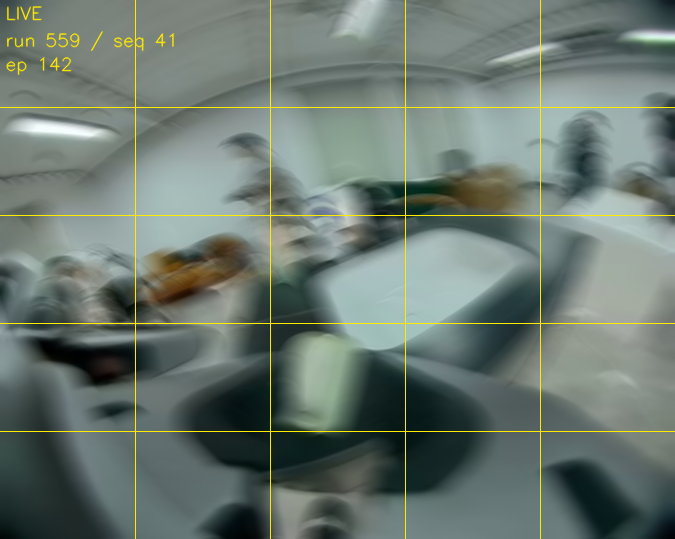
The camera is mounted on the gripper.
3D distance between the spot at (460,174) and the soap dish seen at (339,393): 3.71 m
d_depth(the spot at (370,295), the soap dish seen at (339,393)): 0.29 m
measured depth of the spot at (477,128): 2.96 m
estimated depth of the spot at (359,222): 2.72 m
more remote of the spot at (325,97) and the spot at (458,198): The spot at (458,198)
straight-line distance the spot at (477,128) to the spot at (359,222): 3.63 m
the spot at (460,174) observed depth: 2.69 m
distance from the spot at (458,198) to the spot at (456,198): 0.05 m
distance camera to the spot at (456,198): 2.79 m
